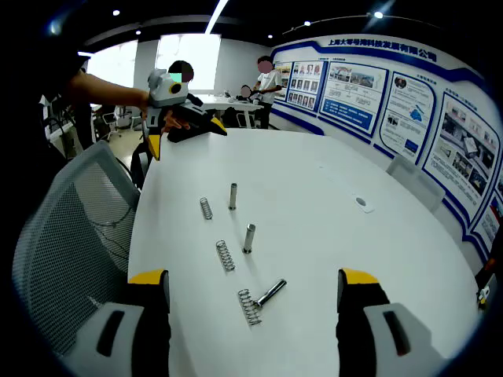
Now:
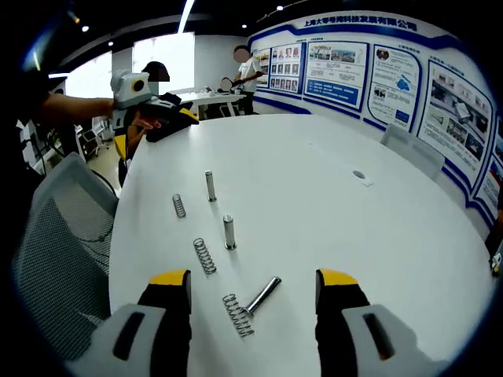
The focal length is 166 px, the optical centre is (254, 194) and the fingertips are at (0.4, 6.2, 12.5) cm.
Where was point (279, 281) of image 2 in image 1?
[284, 283]
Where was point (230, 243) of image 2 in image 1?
[247, 247]
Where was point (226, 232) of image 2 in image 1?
[247, 238]
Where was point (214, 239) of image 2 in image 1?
[234, 242]
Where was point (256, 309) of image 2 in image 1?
[265, 303]
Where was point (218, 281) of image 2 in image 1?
[235, 278]
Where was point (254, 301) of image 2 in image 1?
[263, 296]
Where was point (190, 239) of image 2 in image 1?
[213, 240]
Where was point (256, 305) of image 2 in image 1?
[265, 300]
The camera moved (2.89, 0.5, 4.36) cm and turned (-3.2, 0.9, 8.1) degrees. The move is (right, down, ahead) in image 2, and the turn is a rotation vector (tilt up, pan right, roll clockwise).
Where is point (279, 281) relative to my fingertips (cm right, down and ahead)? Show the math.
In image 1: (284, 283)
Lens distortion: too large to triangulate
Depth by eye ≈ 17.7 cm
Right of the camera ≈ 3.0 cm
Down from the camera ≈ 10.5 cm
Offset = (right, down, depth) − fingertips = (3.0, 10.5, 17.7) − (0.4, 6.2, 12.5) = (2.6, 4.3, 5.2) cm
If I closed now, would that point be between the fingertips? no
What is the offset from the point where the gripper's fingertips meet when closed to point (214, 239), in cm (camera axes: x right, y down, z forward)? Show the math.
In image 1: (234, 242)
Lens distortion: small
Corrected for the turn = (234, 242) rotated by (3.2, -0.9, -8.1) degrees = (238, 235)
Disparity in x = 238 − 214 = 24 px
Pixels from centre = 238 − 254 = -16 px
Depth = (focal length × move right − pixels from centre × move ahead) ÷ disparity = (166 × 2.89 − (-16) × 4.36) ÷ 24 = (479.74 − (-69.76)) ÷ 24 = 549.5 ÷ 24 = 22.9 cm
Right of the camera ≈ -5.7 cm
Down from the camera ≈ 6.5 cm
Offset = (right, down, depth) − fingertips = (-5.7, 6.5, 22.9) − (0.4, 6.2, 12.5) = (-6.1, 0.3, 10.4) cm
If I closed now, would that point be between the fingertips? no
